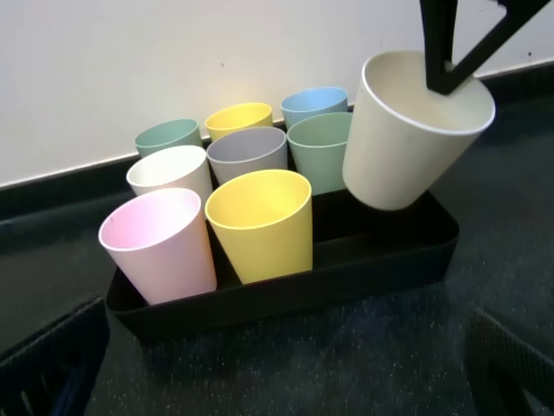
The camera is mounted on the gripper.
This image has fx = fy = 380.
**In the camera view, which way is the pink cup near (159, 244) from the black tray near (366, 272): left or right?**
left

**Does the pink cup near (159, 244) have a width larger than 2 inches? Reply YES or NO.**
YES.

